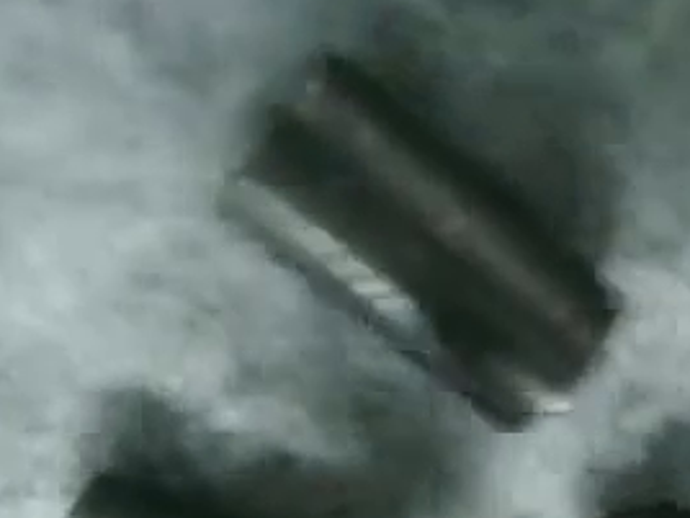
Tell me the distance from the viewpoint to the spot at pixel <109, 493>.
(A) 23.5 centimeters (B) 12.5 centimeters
B

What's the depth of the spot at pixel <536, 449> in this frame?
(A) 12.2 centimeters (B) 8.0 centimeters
A

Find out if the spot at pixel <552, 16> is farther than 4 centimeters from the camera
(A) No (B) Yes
B

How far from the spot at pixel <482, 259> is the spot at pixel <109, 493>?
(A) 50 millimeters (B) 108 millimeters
A

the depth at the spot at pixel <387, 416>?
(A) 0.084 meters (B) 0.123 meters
B

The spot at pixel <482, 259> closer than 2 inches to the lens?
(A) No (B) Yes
A

